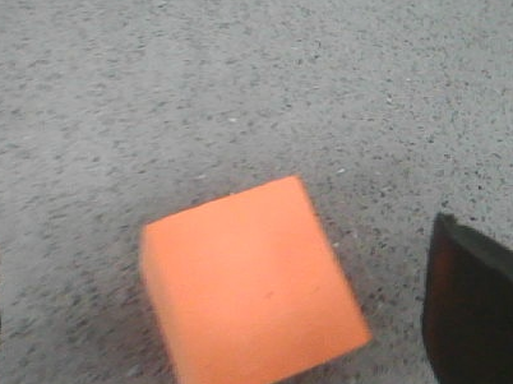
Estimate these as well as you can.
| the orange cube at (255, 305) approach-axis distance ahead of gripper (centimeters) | 7.5 |
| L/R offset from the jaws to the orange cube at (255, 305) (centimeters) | right by 1.6 |
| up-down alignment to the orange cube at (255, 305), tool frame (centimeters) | down by 5.6 |
